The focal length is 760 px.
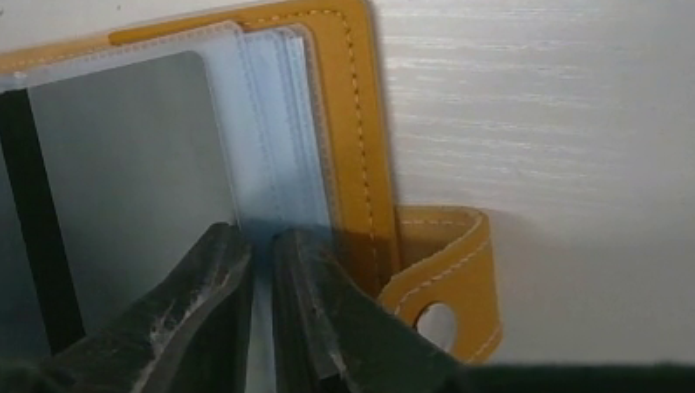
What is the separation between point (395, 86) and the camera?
144 millimetres

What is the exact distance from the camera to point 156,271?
0.166 m

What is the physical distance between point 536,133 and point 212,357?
70mm

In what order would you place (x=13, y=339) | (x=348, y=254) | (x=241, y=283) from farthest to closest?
(x=13, y=339) → (x=348, y=254) → (x=241, y=283)

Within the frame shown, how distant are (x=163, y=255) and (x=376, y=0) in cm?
7.2

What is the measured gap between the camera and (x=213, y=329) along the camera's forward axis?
0.337 feet

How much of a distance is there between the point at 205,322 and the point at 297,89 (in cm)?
6.3

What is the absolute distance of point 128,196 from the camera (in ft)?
0.539

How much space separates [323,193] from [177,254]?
38mm

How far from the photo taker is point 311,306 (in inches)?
4.01

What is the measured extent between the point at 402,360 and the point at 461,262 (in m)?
0.053

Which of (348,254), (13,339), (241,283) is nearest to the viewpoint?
(241,283)

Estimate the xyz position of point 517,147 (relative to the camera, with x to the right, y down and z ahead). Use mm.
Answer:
(30, -9, 139)

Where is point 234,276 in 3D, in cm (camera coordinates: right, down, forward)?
(-1.9, 1.3, 12.3)

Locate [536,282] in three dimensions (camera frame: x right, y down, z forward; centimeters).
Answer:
(3.4, 1.5, 14.3)

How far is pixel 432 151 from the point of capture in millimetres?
144

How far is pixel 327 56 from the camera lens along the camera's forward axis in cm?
14.5

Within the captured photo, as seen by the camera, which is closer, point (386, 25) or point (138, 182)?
point (386, 25)

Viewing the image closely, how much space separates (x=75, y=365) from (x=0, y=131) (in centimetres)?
11.7

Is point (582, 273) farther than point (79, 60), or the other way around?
point (79, 60)

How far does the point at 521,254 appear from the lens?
14.3 cm

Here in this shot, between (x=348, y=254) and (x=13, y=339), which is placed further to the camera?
(x=13, y=339)

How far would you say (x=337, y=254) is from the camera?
0.151 metres
